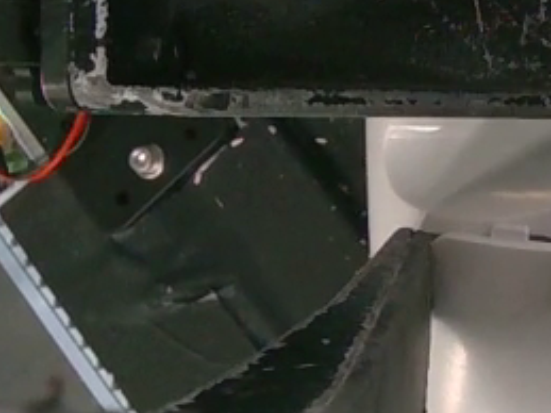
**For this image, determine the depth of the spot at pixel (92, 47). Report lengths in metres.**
Around 0.135 m

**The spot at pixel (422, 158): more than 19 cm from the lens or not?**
No

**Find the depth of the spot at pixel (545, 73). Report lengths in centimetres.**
Around 12.8 cm

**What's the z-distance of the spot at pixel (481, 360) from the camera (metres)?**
Around 0.148 m

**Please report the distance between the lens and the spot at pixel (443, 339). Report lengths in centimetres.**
Around 14.9 cm

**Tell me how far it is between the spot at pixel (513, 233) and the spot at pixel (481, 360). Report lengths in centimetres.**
Around 2.2 cm

